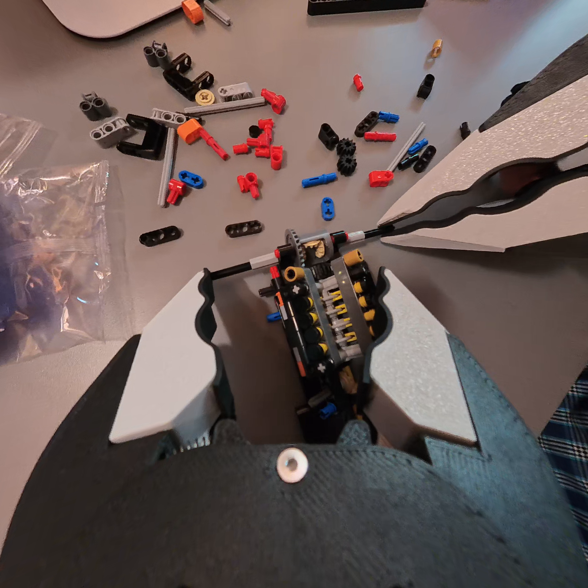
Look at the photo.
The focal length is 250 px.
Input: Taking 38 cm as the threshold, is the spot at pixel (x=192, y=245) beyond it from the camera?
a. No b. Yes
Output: a
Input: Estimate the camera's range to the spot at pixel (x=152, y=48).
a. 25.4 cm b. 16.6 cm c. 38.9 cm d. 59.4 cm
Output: b
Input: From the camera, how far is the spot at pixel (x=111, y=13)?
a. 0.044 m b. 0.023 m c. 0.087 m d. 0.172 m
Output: d
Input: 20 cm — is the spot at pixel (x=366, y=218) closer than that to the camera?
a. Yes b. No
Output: a
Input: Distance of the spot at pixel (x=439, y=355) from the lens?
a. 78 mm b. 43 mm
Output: a
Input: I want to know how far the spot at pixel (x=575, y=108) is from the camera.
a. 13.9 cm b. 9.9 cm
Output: b
